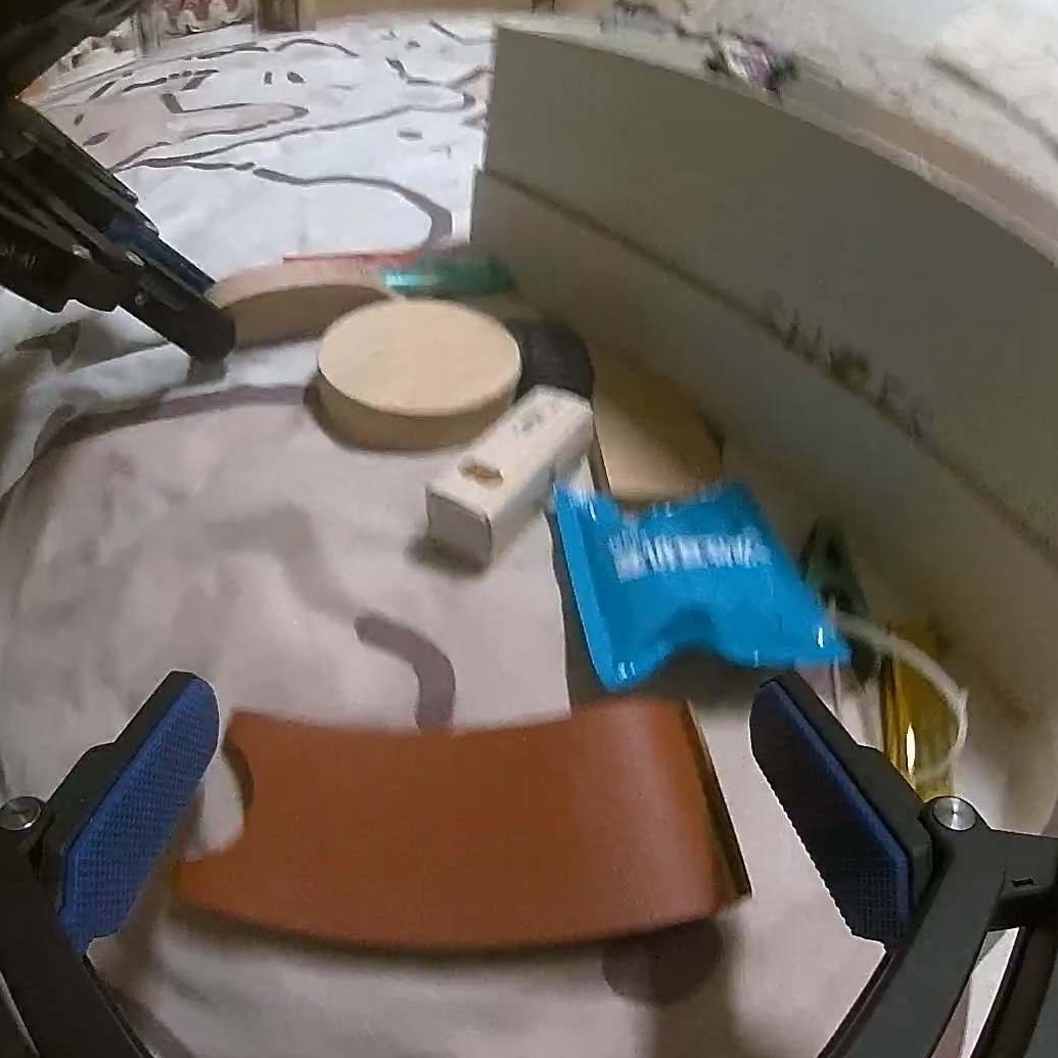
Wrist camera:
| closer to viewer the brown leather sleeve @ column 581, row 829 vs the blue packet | The brown leather sleeve. |
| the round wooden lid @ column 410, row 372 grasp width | 6.3 cm. |
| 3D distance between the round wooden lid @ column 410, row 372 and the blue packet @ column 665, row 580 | 10.1 cm. |
